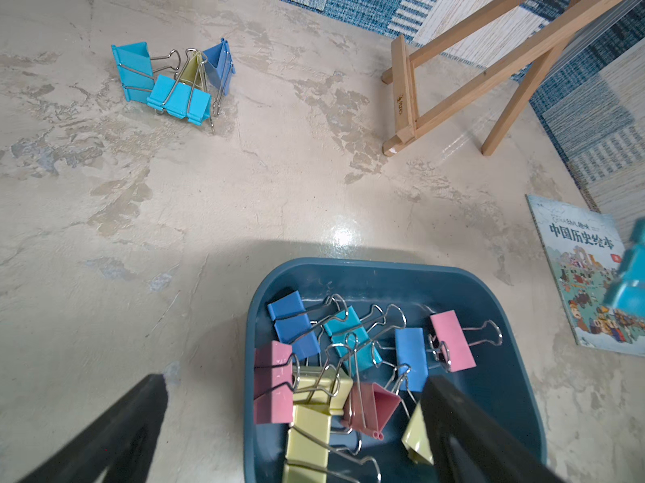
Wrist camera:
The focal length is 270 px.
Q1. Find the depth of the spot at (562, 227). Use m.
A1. 0.491

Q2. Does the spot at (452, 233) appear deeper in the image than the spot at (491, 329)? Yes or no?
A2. yes

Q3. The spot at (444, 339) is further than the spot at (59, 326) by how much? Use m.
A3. 0.103

